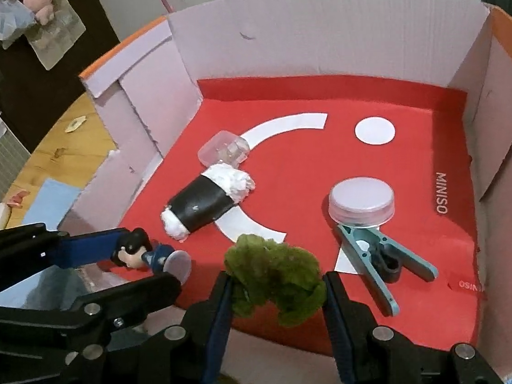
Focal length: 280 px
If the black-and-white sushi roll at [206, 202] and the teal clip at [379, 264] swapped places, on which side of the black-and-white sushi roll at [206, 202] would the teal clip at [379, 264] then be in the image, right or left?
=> left
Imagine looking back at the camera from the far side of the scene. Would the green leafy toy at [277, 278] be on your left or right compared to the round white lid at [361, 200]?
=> right
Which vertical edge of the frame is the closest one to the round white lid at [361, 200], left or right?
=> right
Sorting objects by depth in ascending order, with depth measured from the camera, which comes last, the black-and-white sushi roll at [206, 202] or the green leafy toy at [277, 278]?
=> the black-and-white sushi roll
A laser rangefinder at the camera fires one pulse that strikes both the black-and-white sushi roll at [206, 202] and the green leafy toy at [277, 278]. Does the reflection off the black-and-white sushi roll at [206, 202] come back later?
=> yes
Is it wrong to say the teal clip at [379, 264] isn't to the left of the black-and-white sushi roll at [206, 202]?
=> no
